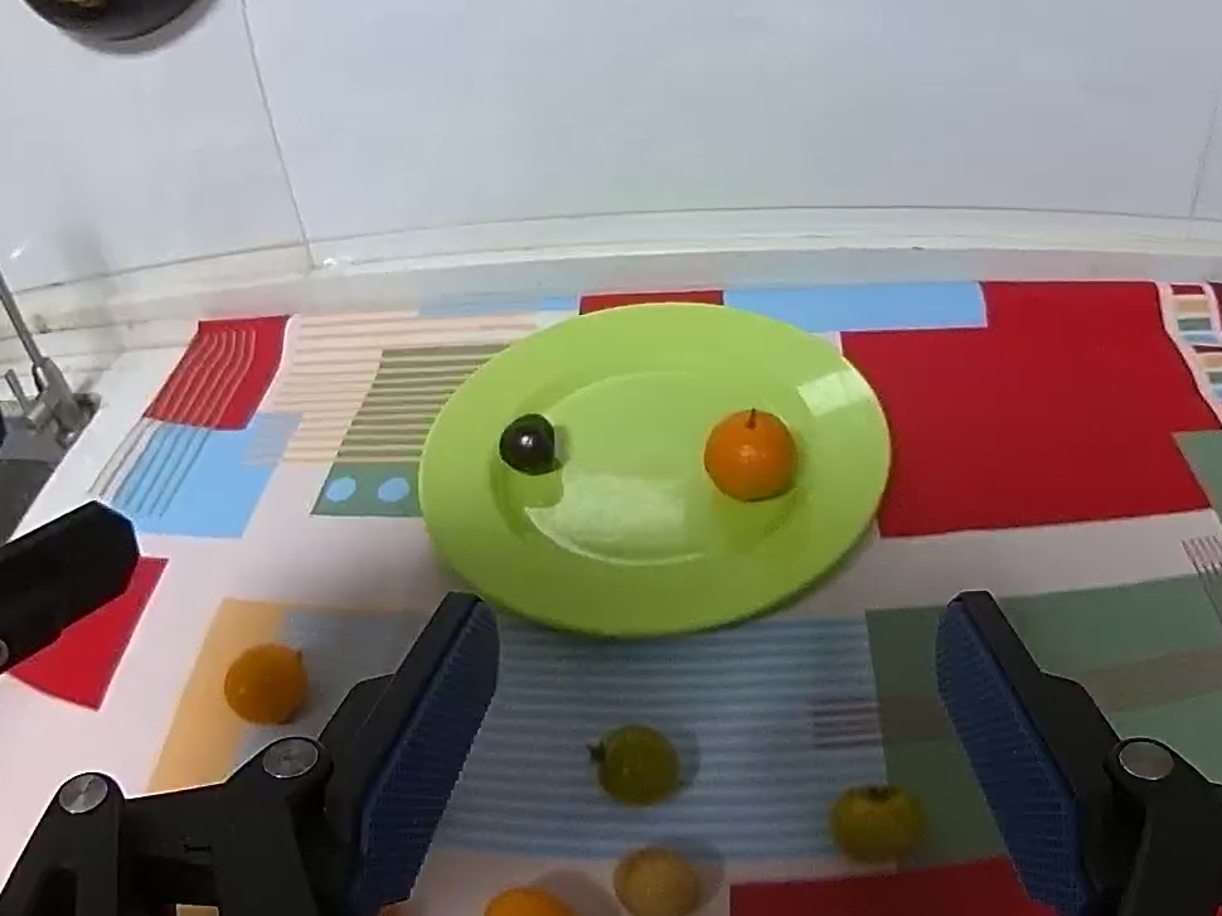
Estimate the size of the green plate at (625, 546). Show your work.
Physical span ≈ 21.5 cm
Edge pixels: (420, 470), (887, 470)
Span in the image = 887 - 420 = 467 px
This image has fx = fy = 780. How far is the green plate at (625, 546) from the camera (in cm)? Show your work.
Depth = focal length × physical span / span in the image = 780 × 21.5 / 467 = 35.9 cm
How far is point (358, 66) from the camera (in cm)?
38.5
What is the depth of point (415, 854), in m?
0.072
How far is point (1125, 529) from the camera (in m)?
0.323
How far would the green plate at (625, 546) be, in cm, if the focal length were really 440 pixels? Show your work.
Depth = focal length × physical span / span in the image = 440 × 21.5 / 467 = 20.3 cm
